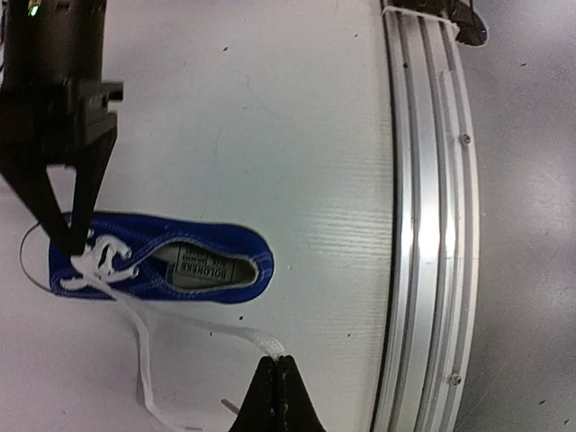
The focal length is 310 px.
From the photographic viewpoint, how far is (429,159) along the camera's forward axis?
271mm

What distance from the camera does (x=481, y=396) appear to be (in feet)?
0.77

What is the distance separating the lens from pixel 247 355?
25.2 centimetres

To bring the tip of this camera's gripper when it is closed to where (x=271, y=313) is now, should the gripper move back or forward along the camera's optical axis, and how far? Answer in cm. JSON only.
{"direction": "forward", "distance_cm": 16.5}

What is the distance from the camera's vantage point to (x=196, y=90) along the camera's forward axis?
0.29m

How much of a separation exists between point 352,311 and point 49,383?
34.1 centimetres

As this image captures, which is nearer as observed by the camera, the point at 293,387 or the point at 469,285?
the point at 293,387

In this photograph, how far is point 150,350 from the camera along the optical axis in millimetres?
250

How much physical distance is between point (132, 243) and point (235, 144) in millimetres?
132

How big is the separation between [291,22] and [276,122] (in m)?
0.13

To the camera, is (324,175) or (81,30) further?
(324,175)

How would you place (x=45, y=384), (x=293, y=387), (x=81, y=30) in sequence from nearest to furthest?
(x=293, y=387) → (x=81, y=30) → (x=45, y=384)

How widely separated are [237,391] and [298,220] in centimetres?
16.9

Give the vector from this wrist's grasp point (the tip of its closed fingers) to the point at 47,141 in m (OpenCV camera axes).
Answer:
(-0.106, -0.083, 0.015)

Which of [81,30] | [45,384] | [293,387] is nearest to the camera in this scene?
[293,387]

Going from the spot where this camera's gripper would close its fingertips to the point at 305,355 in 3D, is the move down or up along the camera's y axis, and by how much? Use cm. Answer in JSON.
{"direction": "down", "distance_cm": 7.9}

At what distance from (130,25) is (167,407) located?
1.418ft

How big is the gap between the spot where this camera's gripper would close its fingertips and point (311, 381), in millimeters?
190

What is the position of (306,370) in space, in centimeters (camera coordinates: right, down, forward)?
(2.4, 14.5, 25.1)

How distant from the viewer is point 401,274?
257mm

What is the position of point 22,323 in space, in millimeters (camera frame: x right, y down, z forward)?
(-294, 129, 247)

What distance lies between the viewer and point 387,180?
0.28 meters

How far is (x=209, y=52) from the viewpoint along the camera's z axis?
11.67 inches

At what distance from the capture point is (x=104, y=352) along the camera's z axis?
0.812 ft

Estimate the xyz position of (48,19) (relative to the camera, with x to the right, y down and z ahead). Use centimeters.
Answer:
(-10.4, -8.5, 9.1)

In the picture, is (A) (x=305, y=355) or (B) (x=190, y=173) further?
(B) (x=190, y=173)

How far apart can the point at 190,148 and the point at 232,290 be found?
5.48 inches
